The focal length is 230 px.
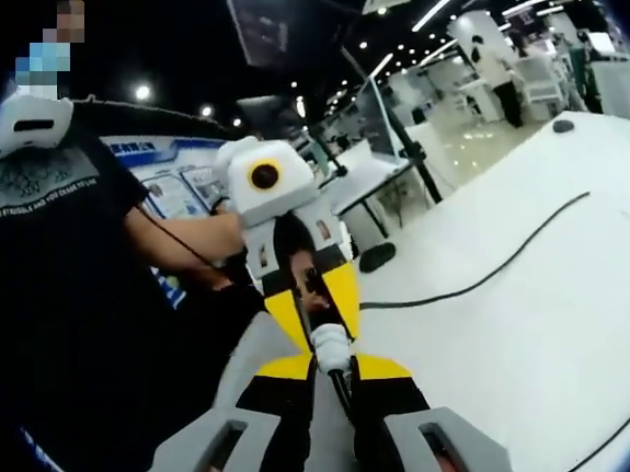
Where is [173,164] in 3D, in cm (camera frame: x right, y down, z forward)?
(-154.8, -78.4, 211.2)

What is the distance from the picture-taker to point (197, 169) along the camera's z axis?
8.227 feet

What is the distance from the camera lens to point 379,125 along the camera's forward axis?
575mm

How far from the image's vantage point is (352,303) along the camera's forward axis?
14.1cm

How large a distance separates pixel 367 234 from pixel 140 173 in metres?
2.089

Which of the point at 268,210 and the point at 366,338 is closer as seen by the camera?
the point at 268,210

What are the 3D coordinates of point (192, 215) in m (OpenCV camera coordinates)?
(-1.222, -0.213, 2.075)

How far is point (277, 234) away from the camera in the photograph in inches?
7.91

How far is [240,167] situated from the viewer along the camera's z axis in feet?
0.559

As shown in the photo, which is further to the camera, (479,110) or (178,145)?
(479,110)

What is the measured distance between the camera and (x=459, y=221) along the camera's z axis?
46.3 cm

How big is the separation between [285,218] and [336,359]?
5.22 inches

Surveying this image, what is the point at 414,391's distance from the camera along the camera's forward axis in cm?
6.3

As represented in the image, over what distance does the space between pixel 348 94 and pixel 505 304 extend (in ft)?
18.228

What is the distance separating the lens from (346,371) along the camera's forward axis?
0.106m

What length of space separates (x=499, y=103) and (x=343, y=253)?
412.9 cm

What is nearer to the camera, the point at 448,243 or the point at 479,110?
the point at 448,243
